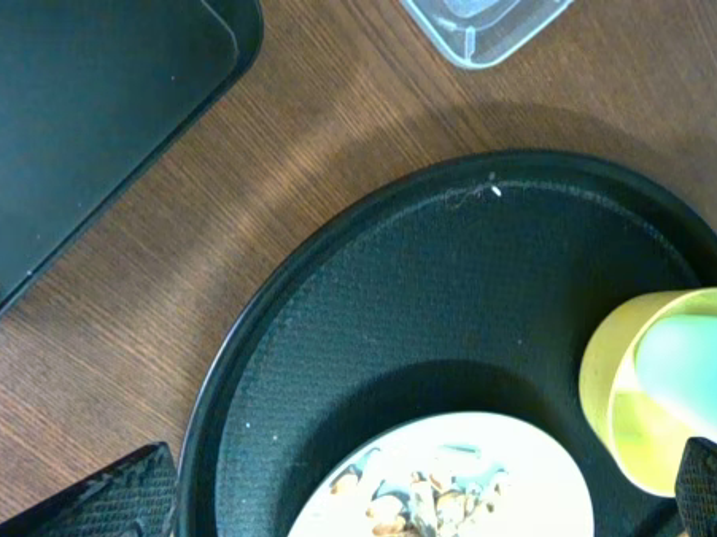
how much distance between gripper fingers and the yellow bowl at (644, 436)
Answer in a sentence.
It's 25.6 centimeters.

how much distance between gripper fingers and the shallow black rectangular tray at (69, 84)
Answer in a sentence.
It's 21.8 centimeters.

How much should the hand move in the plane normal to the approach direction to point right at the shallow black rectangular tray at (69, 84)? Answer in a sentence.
You'd move 14.7 centimeters left and 5.4 centimeters up.

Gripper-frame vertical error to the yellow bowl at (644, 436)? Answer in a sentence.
The gripper should go 14.5 centimeters down.

